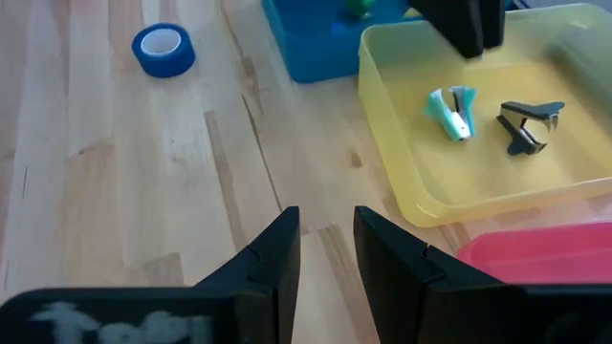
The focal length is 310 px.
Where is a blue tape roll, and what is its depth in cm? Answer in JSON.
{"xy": [163, 48], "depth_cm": 33.8}
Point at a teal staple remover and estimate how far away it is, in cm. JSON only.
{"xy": [455, 119], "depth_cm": 29.7}
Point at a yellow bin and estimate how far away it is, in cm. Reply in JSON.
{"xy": [460, 182], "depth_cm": 28.6}
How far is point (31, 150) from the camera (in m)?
0.294
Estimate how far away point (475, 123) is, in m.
0.319
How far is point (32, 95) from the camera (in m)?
0.327
